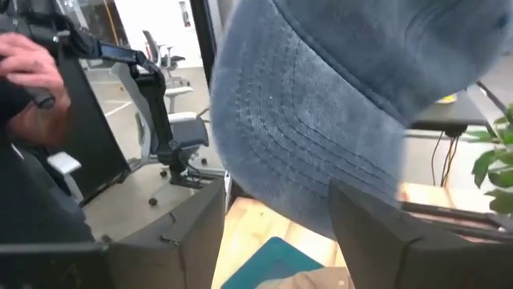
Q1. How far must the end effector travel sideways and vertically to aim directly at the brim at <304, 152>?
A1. right 1.2 centimetres and up 1.2 centimetres

